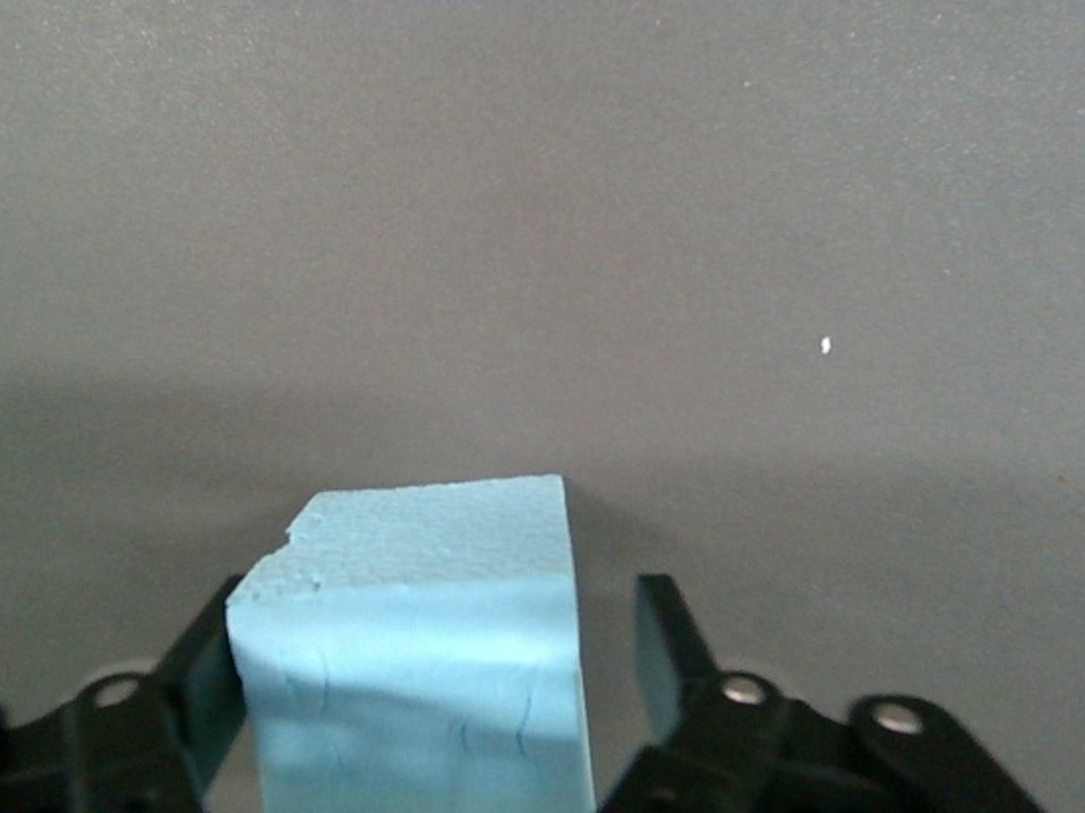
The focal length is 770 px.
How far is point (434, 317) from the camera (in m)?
0.178
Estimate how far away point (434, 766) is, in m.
0.123
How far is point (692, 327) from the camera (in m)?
0.177
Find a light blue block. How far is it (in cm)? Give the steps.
Pixel: (404, 640)
Opposite edges: (238, 669), (578, 642)
Apparent size = sqrt((578 - 238)**2 + (669 - 642)**2) = 341 px
True size ~ 5.5 cm
Distance from the camera = focal length * true size / apparent size = 770 * 5.5 / 341 = 12.4 cm
